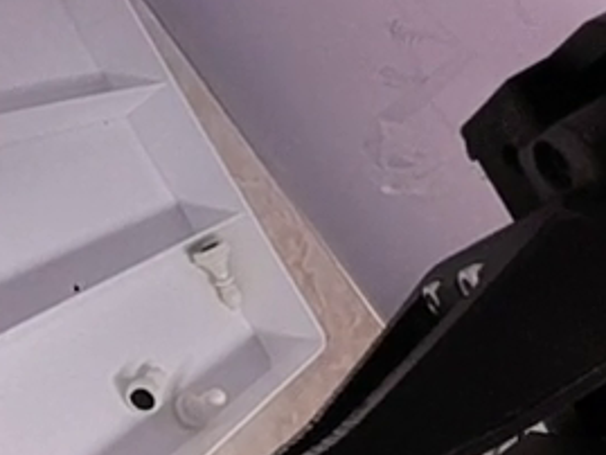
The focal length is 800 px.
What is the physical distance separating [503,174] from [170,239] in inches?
11.32

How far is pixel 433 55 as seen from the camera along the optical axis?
0.535 m

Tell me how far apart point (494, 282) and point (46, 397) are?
24.5 cm

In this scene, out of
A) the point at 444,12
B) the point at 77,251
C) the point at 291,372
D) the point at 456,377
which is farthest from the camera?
the point at 444,12

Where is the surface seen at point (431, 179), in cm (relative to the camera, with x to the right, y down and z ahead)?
(9.3, -3.5, 57.1)

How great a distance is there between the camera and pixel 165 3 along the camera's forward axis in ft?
1.885

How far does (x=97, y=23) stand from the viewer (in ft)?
1.376

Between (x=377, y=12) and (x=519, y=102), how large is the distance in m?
0.434

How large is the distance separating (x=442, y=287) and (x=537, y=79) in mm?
37

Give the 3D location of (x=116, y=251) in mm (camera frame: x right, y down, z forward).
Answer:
(-88, 11, 369)

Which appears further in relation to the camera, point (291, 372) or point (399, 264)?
point (399, 264)

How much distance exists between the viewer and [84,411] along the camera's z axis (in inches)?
12.21

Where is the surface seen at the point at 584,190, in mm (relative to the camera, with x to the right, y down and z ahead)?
(37, -5, 99)

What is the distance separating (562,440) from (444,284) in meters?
0.035

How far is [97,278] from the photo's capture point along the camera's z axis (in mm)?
351

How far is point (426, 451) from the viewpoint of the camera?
96mm

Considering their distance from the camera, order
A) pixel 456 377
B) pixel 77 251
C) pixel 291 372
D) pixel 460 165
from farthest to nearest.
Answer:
pixel 460 165, pixel 291 372, pixel 77 251, pixel 456 377

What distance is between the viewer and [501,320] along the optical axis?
0.314ft

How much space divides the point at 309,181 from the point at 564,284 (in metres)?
0.506

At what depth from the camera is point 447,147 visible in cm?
56.0

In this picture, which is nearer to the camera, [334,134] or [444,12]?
[444,12]

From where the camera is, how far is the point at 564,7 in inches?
19.39

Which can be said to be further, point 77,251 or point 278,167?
point 278,167
